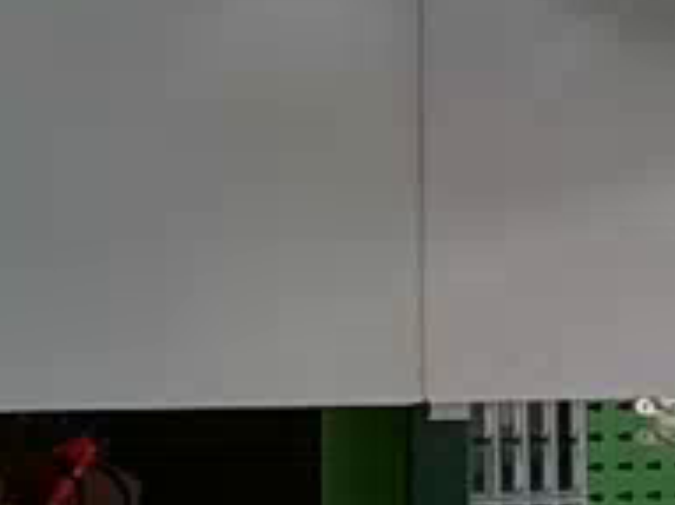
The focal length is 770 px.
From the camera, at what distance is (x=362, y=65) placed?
38.9cm

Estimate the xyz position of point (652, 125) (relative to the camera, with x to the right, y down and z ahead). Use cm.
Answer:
(16.2, -6.6, 37.3)

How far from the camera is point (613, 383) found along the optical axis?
37.3 cm

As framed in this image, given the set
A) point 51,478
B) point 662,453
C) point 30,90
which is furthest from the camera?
point 662,453

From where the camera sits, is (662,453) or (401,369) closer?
(401,369)

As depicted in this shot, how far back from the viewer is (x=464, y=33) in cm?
38.3

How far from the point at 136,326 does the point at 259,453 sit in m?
0.913

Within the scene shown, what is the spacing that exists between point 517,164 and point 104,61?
214 mm

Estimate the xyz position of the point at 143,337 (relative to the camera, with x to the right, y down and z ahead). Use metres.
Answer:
(-0.093, 0.041, 0.397)

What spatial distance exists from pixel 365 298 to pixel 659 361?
0.153 metres

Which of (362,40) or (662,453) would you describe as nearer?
(362,40)

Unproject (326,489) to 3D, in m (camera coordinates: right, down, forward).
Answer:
(-0.005, 0.156, 0.519)

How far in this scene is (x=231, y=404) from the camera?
392 mm

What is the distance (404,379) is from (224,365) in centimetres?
8.9

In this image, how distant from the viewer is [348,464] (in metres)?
0.516

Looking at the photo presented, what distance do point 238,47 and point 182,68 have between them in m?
0.030

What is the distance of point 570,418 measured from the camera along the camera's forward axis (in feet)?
3.537

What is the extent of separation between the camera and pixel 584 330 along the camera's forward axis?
0.375 metres

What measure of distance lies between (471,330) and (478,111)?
111mm

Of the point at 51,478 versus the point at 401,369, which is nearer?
the point at 401,369

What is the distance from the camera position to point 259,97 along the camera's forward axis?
1.293 ft

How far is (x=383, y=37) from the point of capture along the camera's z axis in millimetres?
389

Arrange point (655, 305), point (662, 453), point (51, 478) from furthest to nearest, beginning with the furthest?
1. point (662, 453)
2. point (51, 478)
3. point (655, 305)
